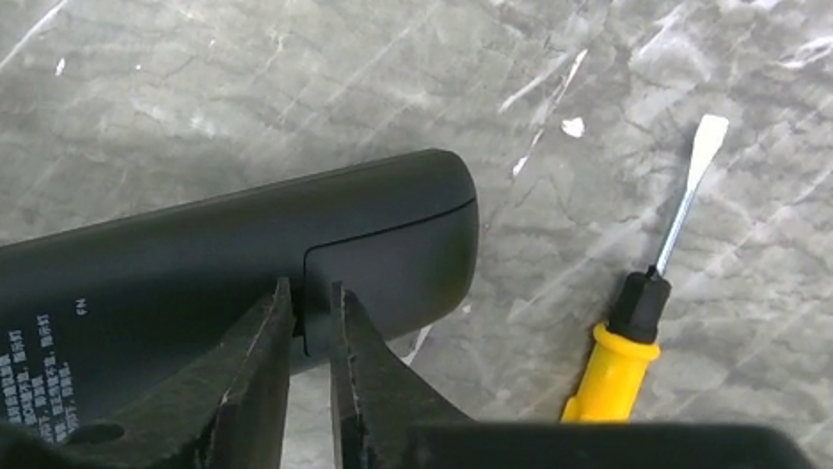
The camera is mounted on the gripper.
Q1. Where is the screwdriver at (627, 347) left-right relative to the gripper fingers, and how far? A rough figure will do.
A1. For the screwdriver at (627, 347): 4 in right.

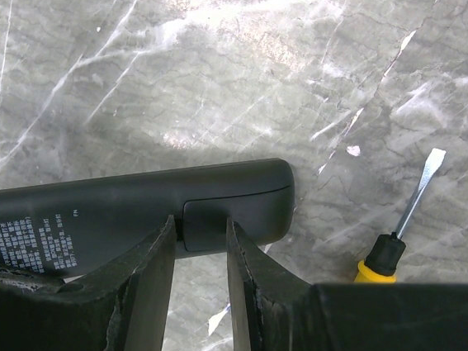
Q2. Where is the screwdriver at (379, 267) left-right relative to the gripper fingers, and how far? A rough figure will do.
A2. For the screwdriver at (379, 267): 4 in right.

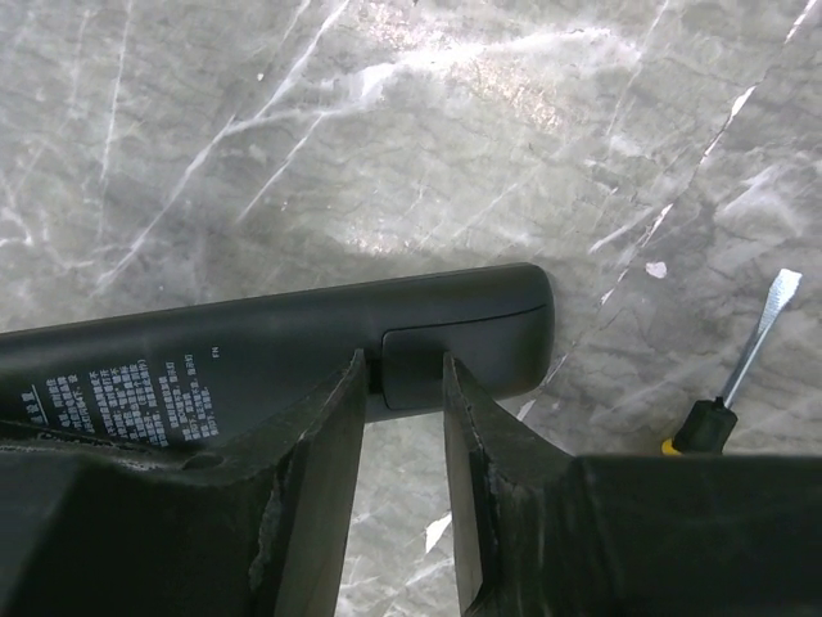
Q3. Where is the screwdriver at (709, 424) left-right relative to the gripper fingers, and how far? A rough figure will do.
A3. For the screwdriver at (709, 424): 4 in right.

